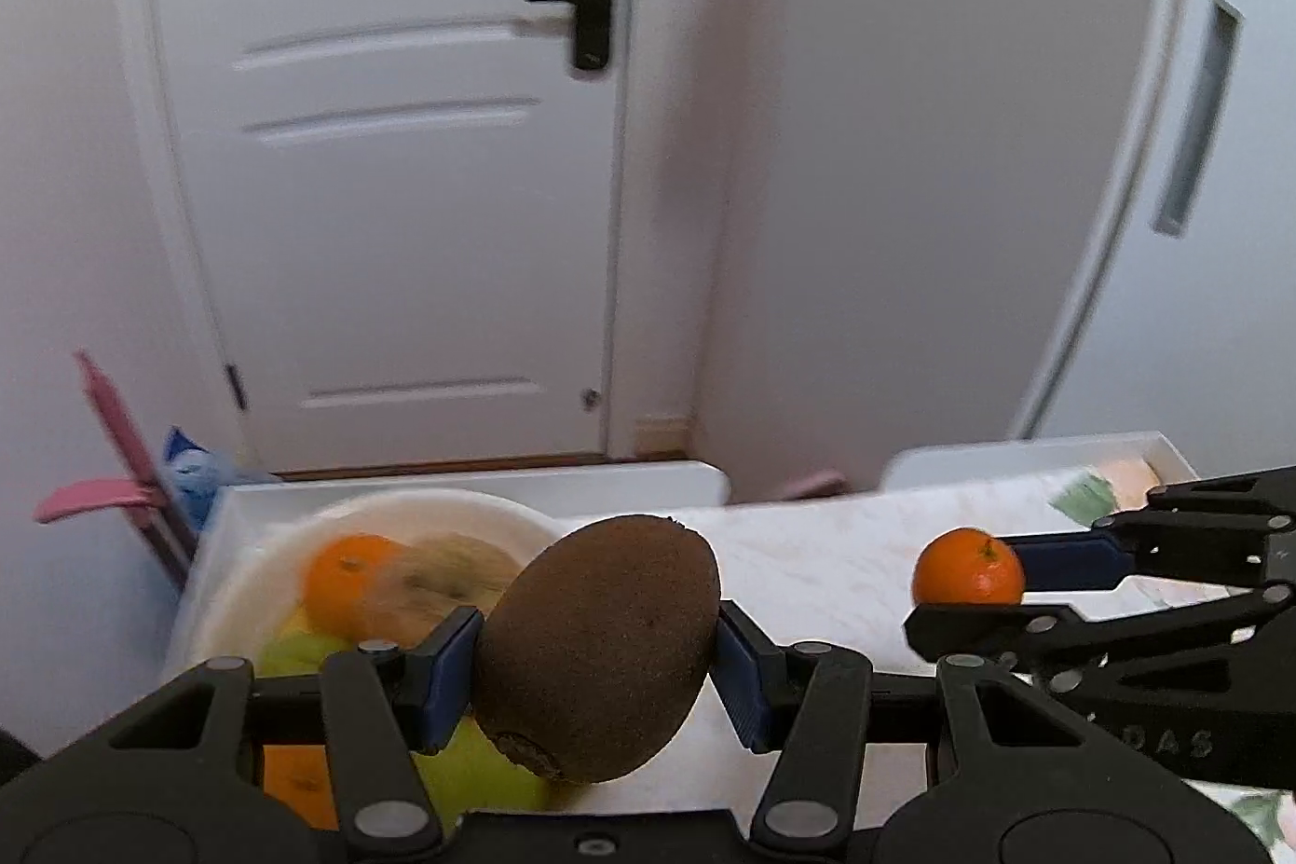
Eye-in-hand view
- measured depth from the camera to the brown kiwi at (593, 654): 126 mm
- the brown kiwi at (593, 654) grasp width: 44 mm
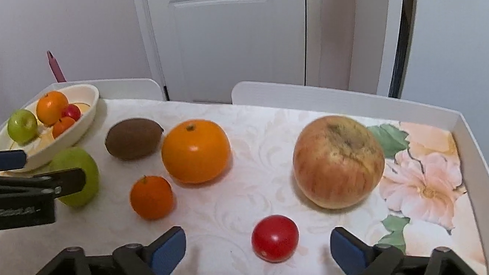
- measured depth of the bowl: 263 mm
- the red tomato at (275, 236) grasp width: 32 mm
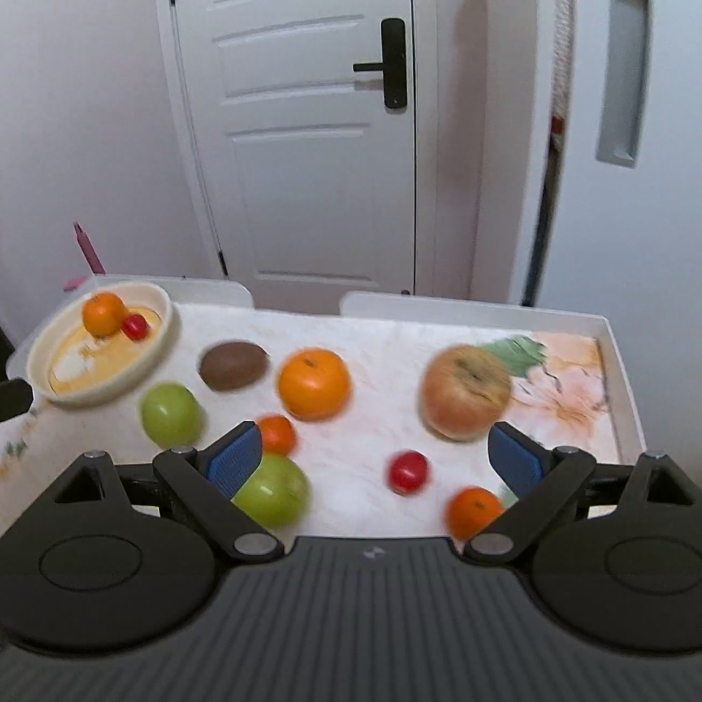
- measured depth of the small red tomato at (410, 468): 267 mm
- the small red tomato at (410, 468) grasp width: 29 mm
